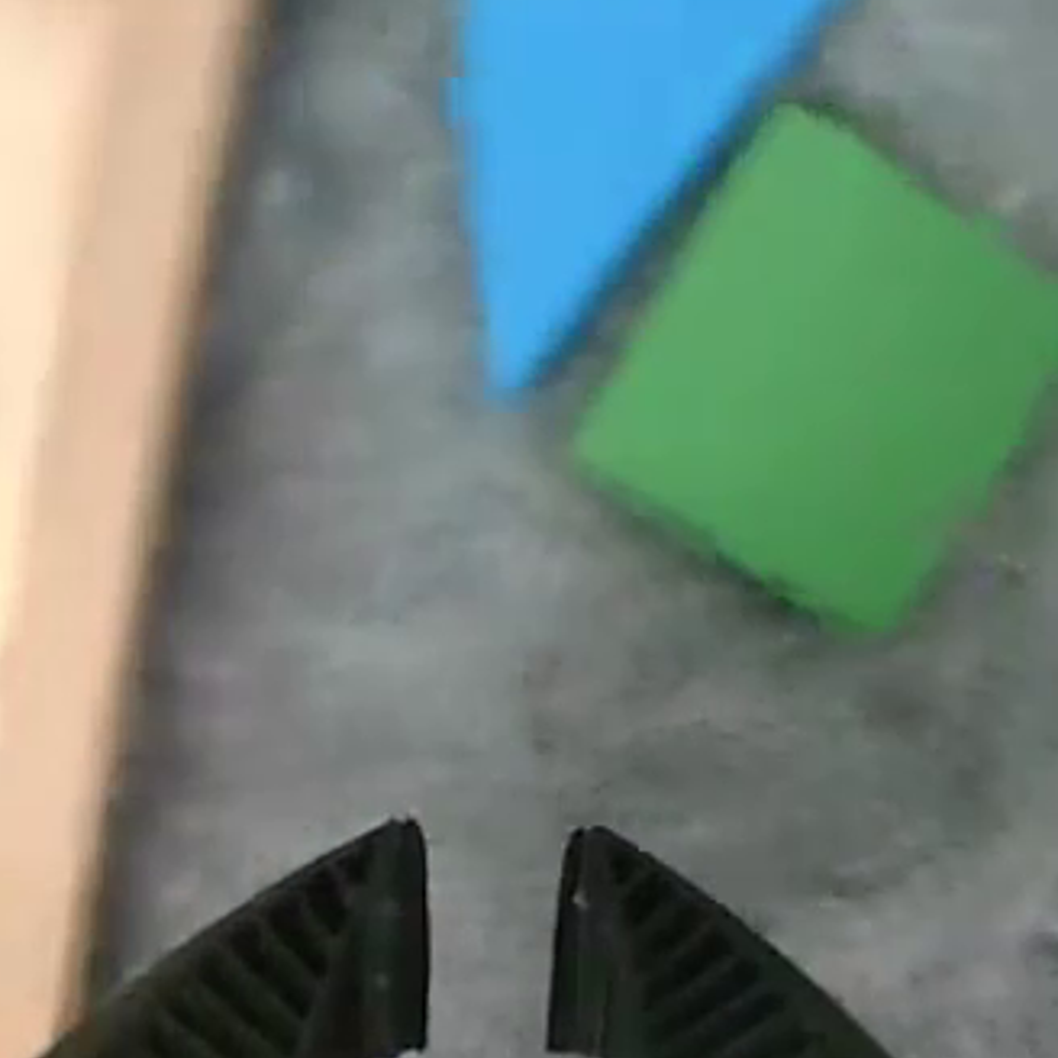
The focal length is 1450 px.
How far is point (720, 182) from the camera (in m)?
0.131
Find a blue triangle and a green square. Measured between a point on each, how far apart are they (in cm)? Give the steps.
Blue triangle: pixel (608, 88), depth ≈ 12.3 cm
Green square: pixel (827, 385), depth ≈ 13.0 cm
Difference across the image ≈ 3.1 cm
Depth difference = 13.0 - 12.3 = 0.7 cm
Distance = √(difference across the image² + depth difference²) = √(3.1² + 0.7²) = 3.2 cm
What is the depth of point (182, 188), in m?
0.120
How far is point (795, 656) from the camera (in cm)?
14.4
